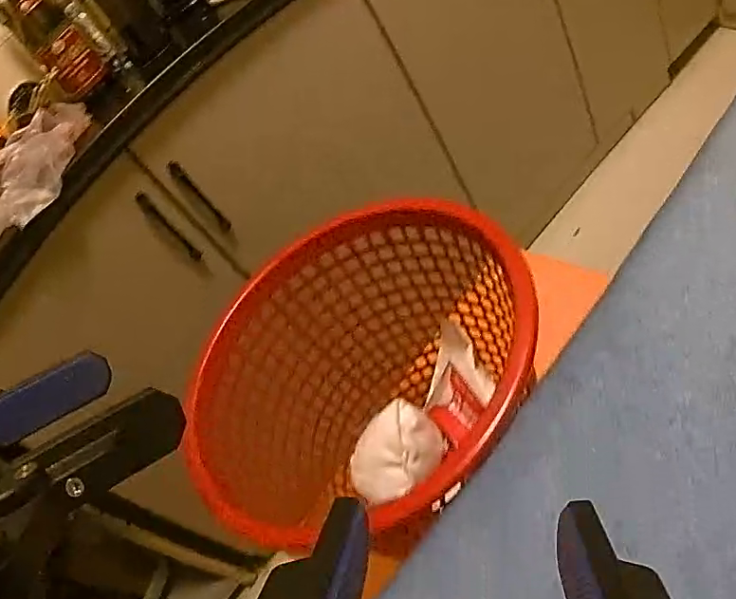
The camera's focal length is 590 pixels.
Which is nearer to us in this shot, the spot at pixel <114, 571> or the spot at pixel <120, 477>? spot at pixel <120, 477>
the camera and the spot at pixel <324, 593> less than 0.2 meters apart? Yes.
Camera distance of the spot at pixel <395, 165> (meters)? No need to be exact. Digits only. 0.92
